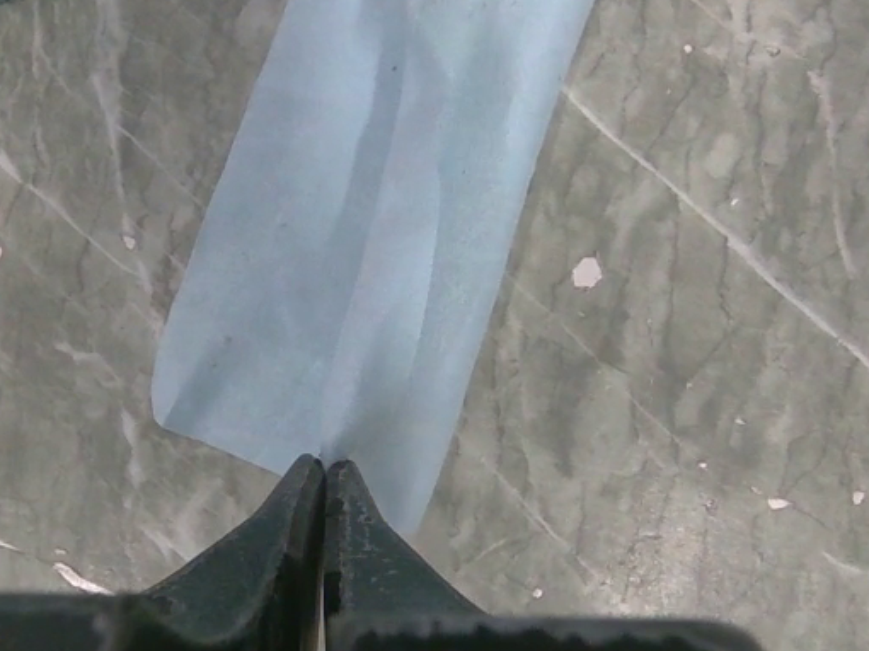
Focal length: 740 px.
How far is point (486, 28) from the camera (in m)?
0.169
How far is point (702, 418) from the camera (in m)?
0.169
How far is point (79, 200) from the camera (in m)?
0.182
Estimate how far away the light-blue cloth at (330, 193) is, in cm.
17.7
